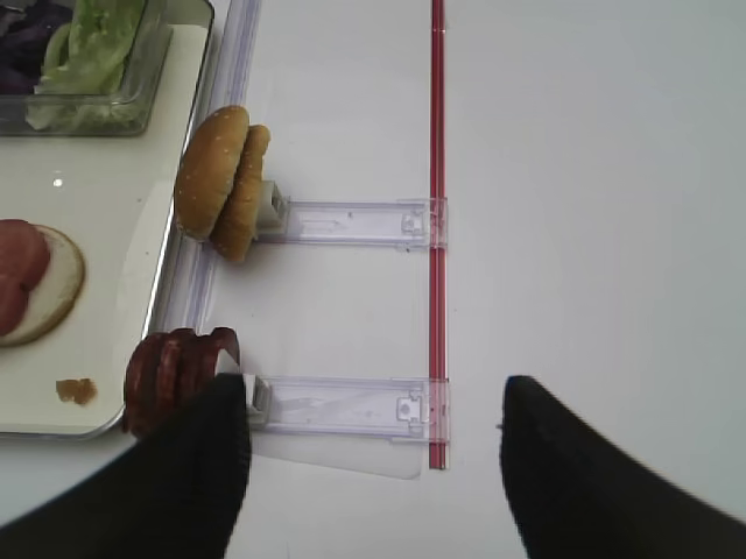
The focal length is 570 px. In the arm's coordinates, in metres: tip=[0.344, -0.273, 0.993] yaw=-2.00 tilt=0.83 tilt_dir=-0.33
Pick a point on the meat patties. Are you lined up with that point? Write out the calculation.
Meat patties: pixel (169, 373)
Where the gripper would land if it went straight down: (416, 493)
Gap right in the image ≈ -0.128 m
Gap up in the image ≈ 0.057 m
Image right, in the arm's axes = (cos(yaw), sin(yaw)) = (cos(-2.00), sin(-2.00)) = (-0.416, -0.909)
Image up, in the arm's axes = (-sin(yaw), cos(yaw)) = (0.909, -0.416)
Move = gap right * image right + gap up * image up = -0.128 * (-0.416, -0.909) + 0.057 * (0.909, -0.416) = (0.105, 0.093) m
New position = tip + move = (0.344, -0.273) + (0.105, 0.093) = (0.449, -0.180) m
Length of the move = sqrt(0.105^2 + 0.093^2) = 0.140 m
Lined up (within 0.02 m)? 0.140 >= 0.02, so no
